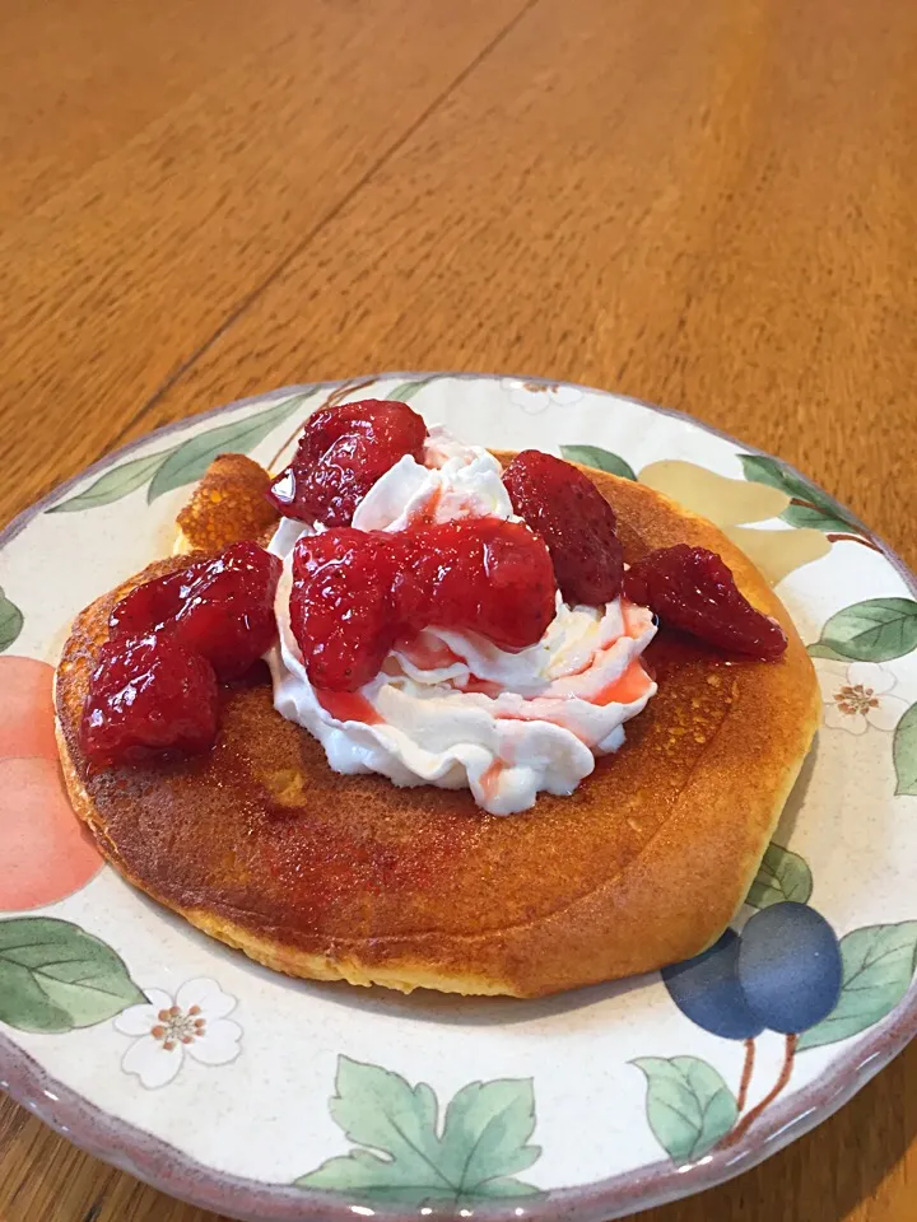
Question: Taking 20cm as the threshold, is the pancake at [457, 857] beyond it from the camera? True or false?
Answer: True.

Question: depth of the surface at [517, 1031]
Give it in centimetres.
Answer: 32

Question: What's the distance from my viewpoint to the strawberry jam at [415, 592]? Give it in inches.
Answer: 13

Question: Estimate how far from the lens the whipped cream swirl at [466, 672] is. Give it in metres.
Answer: 0.34

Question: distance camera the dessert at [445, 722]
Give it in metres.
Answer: 0.33

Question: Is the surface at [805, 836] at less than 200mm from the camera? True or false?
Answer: False.

